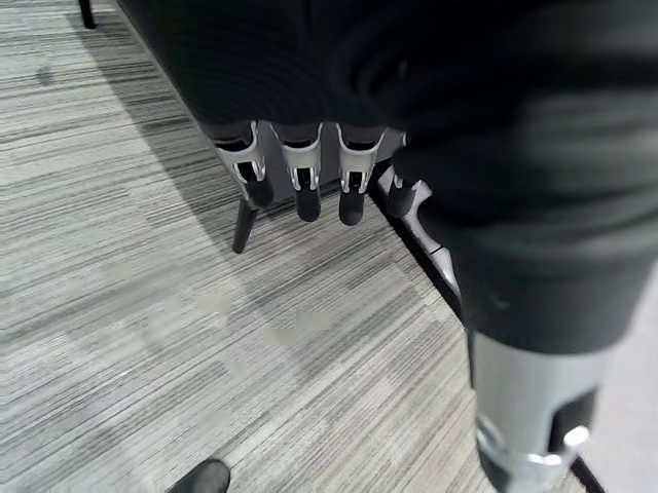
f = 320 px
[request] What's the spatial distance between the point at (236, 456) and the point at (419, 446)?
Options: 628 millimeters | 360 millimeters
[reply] 360 millimeters
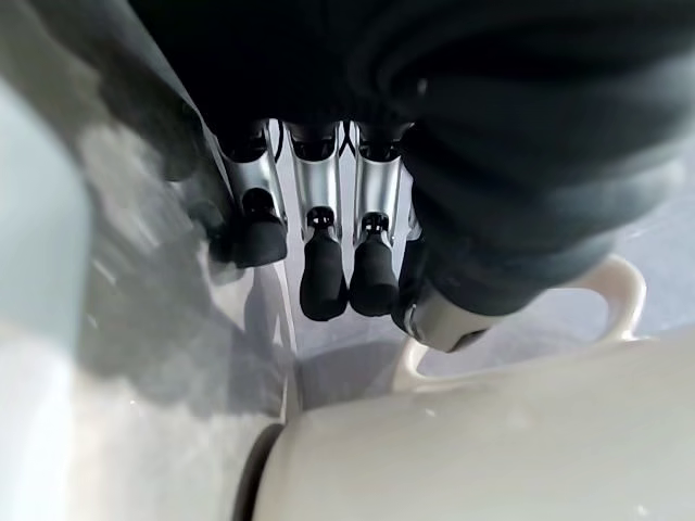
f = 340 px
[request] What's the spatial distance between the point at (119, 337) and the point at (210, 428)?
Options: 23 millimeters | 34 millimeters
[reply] 34 millimeters
